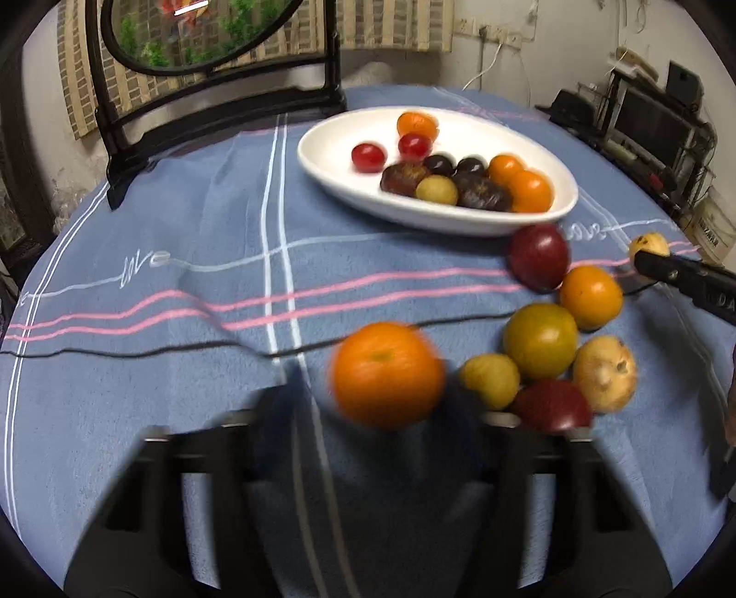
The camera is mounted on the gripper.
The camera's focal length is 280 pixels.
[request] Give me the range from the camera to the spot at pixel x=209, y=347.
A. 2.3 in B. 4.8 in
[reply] B
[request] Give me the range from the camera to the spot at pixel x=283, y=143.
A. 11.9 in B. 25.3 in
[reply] A
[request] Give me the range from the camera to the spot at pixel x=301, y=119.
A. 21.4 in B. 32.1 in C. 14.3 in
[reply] C
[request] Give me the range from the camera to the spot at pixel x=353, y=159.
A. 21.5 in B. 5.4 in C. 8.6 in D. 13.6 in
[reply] C
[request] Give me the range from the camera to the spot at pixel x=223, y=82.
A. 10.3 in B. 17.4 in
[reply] A
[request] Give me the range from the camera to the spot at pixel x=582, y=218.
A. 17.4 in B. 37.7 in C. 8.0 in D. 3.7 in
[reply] C
